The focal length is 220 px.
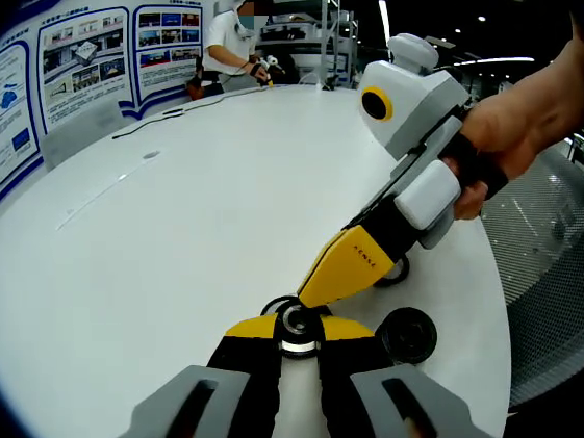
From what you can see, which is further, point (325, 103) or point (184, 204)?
point (325, 103)

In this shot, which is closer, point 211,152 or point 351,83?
point 211,152

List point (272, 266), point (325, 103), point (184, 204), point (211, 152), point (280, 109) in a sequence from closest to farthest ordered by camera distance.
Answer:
point (272, 266)
point (184, 204)
point (211, 152)
point (280, 109)
point (325, 103)

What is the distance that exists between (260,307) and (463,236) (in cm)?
23.6

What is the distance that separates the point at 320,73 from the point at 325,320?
8.403 ft

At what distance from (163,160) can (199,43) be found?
265.7 cm

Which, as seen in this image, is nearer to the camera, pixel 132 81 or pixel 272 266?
pixel 272 266

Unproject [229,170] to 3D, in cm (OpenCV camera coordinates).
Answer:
(-9.4, -7.3, 31.7)

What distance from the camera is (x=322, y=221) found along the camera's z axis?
22.5 cm

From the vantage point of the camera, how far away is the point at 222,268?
6.96 inches

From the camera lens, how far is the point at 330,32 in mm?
1743

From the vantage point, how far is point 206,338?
12.7cm

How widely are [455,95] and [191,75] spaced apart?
2.832 m

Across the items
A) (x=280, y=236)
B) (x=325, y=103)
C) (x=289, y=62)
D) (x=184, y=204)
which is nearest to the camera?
(x=280, y=236)

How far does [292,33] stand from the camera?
1783 mm

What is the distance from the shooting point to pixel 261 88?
1.298 metres

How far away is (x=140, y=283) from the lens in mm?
156

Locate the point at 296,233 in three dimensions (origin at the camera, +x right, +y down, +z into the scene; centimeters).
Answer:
(0.4, 1.4, 21.1)

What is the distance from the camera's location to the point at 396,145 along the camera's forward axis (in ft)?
0.484

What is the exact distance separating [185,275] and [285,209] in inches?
4.94

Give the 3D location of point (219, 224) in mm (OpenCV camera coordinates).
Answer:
(-76, 6, 221)

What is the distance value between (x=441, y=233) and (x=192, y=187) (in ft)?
0.940

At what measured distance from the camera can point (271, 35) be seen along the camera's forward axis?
6.110 ft
